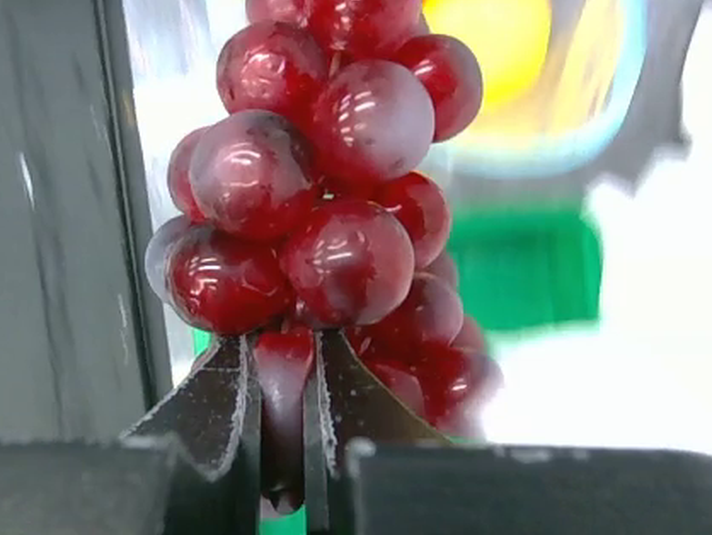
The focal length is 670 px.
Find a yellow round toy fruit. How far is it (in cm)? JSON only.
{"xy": [494, 7], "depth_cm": 35.6}
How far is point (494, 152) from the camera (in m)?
0.461
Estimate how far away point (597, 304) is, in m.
0.392
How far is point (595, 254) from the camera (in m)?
0.393
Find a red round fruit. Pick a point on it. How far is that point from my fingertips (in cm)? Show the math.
Where the fingertips would meet: pixel (288, 319), depth ≈ 14.9 cm
Red round fruit: pixel (346, 259), depth ≈ 10.4 cm
Forward = object depth − fingertip depth = 10.4 − 14.9 = -4.5 cm
Right of the fingertips ≈ 1.0 cm
Down from the fingertips ≈ -1.6 cm
Straight-line distance = √(forward² + right² + down²) = √((-4.5)² + 1.0² + (-1.6)²) = 4.9 cm
